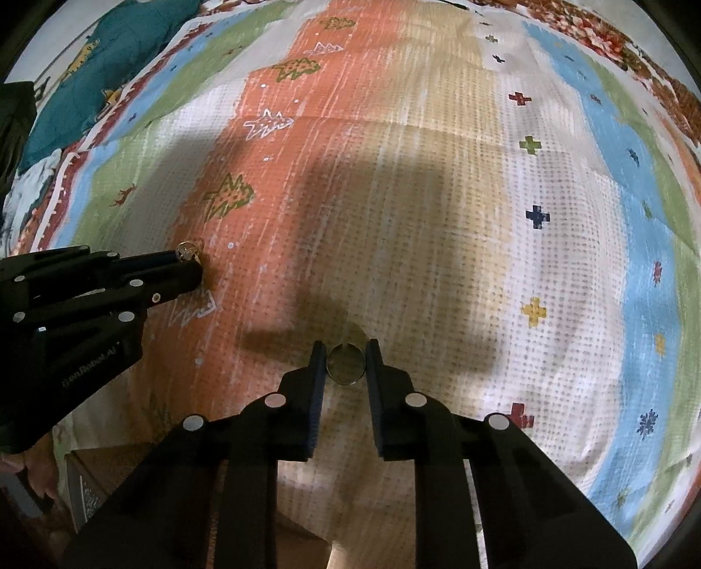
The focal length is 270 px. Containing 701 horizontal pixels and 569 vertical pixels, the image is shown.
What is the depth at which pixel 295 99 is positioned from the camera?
174mm

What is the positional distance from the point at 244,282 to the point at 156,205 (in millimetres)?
115

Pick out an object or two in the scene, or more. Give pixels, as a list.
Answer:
- plain ring (346, 364)

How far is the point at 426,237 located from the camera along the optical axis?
0.134m

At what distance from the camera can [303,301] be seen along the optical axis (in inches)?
5.18

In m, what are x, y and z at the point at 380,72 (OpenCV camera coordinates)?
(0.026, -0.179, 0.170)

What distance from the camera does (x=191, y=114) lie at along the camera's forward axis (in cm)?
17.6

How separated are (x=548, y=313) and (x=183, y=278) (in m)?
0.197

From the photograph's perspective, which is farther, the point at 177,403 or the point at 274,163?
the point at 274,163

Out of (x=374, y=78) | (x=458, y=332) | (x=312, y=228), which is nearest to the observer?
(x=458, y=332)

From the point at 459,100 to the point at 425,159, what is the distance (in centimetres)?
7.3

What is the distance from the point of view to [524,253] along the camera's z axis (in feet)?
0.411

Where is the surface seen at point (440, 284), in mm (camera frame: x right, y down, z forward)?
(44, -1, 127)

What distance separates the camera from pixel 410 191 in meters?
0.141

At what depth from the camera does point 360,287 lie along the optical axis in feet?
0.428

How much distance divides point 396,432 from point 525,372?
0.085 meters

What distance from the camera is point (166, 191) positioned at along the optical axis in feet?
0.542

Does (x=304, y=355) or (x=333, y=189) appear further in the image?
(x=333, y=189)
